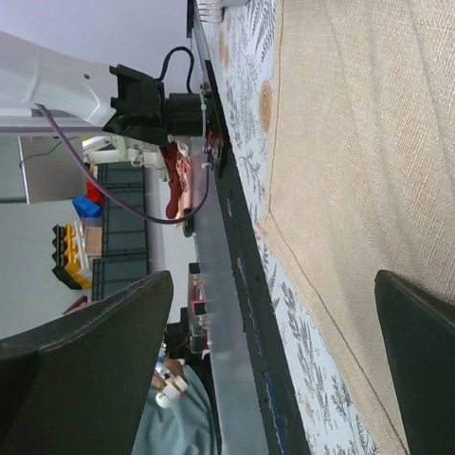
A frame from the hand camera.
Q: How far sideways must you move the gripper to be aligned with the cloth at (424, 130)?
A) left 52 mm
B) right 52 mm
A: B
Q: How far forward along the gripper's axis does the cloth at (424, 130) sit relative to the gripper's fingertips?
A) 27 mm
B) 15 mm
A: A
